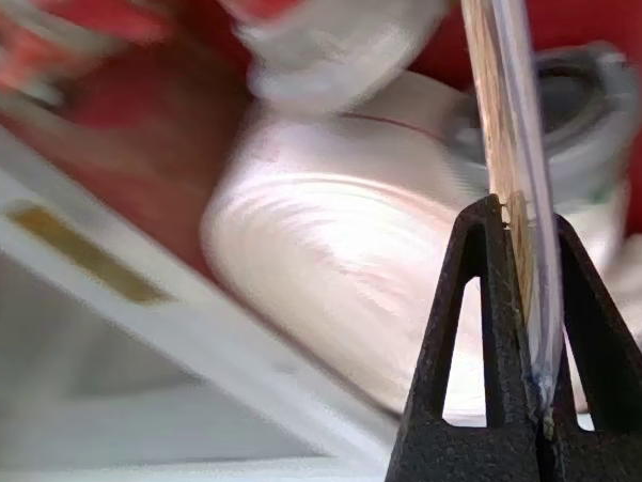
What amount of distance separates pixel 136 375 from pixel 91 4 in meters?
0.329

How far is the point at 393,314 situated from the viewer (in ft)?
1.523

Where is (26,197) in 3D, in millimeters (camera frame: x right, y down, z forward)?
(-146, -22, 387)

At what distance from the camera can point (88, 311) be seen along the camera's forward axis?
49.6 cm

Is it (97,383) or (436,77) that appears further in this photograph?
(97,383)

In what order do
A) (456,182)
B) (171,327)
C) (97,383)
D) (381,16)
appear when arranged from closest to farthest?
1. (381,16)
2. (456,182)
3. (171,327)
4. (97,383)

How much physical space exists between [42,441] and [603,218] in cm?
70.4

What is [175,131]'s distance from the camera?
1.518ft

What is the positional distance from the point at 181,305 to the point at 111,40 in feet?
0.514

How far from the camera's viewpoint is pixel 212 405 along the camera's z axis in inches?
23.59

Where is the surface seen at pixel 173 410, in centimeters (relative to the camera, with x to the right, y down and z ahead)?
(-12.3, 14.7, 63.8)

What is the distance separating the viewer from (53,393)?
673 millimetres

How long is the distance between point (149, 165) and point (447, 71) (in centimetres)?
18.7

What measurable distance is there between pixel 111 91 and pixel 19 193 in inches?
3.41

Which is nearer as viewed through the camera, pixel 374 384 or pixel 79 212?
pixel 79 212

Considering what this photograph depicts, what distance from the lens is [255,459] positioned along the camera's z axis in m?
0.684

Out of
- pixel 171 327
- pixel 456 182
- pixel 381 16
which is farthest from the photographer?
pixel 171 327

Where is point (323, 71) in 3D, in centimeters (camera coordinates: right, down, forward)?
(0.2, -7.6, 31.8)

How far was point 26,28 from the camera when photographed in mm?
350

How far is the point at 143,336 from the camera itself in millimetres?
487

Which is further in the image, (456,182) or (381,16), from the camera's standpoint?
(456,182)

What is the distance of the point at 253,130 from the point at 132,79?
0.264 ft

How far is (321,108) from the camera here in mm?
328
